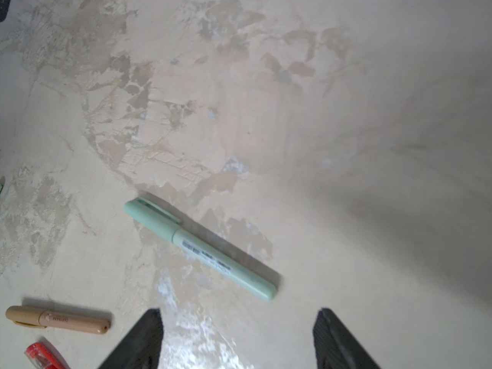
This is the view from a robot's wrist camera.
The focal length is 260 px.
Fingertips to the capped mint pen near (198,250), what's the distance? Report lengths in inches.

Roughly 3.4 inches

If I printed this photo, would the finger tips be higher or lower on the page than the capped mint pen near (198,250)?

Lower

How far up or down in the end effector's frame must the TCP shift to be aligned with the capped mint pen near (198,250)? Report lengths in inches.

Down by 1.3 inches

